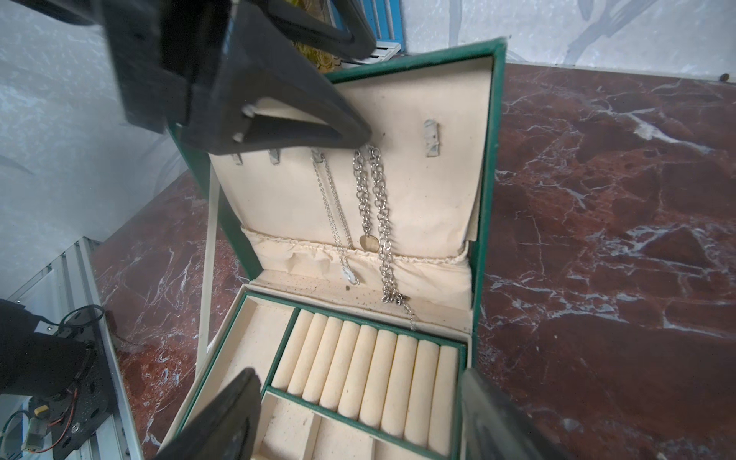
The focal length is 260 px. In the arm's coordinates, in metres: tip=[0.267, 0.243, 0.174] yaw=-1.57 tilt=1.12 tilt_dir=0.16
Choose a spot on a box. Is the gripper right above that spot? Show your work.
Box: at (443, 87)
Where the gripper would land: (408, 406)
Gap right in the picture: about 0.051 m
Gap up in the picture: about 0.117 m
Picture right, in the arm's axes = (cos(yaw), sin(yaw)) = (cos(-1.57), sin(-1.57)) = (0.001, -1.000)
Picture up, in the arm's axes = (-sin(yaw), cos(yaw)) = (1.000, 0.001)
Move = gap right * picture right + gap up * picture up = 0.051 * (0.001, -1.000) + 0.117 * (1.000, 0.001) = (0.117, -0.051) m
Goal = tip + move = (0.267, 0.243) + (0.117, -0.051) = (0.384, 0.192) m
Length of the move = sqrt(0.117^2 + (-0.051)^2) = 0.128 m
Lined up (within 0.02 m)? 0.128 >= 0.02, so no
